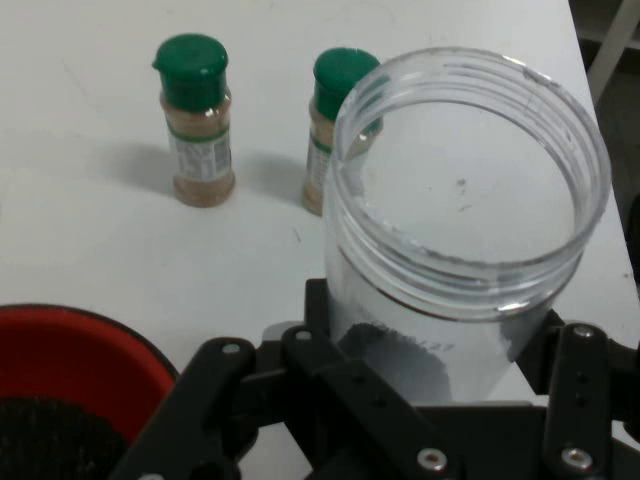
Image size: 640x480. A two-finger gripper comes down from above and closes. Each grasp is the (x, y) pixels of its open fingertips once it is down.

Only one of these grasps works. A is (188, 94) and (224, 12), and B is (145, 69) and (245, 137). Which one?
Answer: B

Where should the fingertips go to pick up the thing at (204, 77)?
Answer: [[137, 104], [250, 98]]

